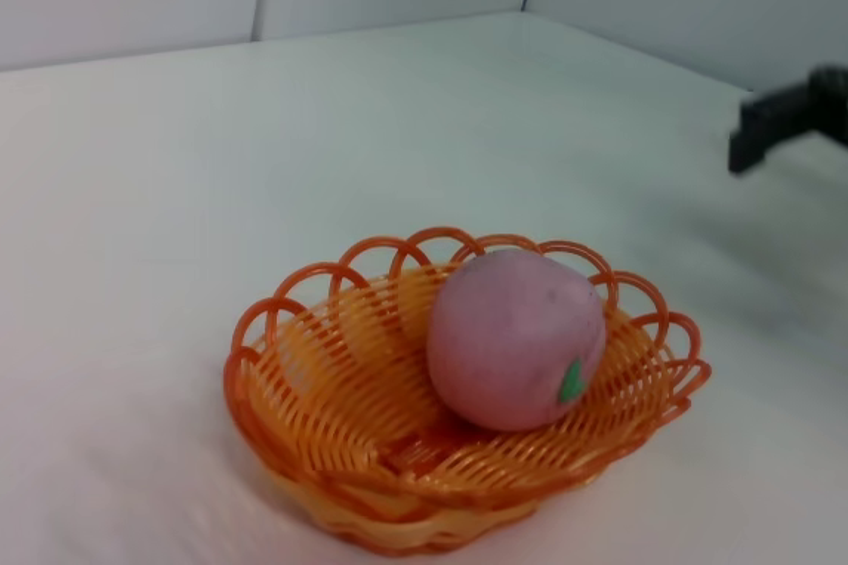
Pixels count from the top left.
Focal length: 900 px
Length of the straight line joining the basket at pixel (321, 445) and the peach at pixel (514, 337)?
About 6.7 cm.
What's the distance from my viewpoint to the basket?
27.3 cm, roughly.
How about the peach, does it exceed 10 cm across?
no
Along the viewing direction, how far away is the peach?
Approximately 27.7 cm.
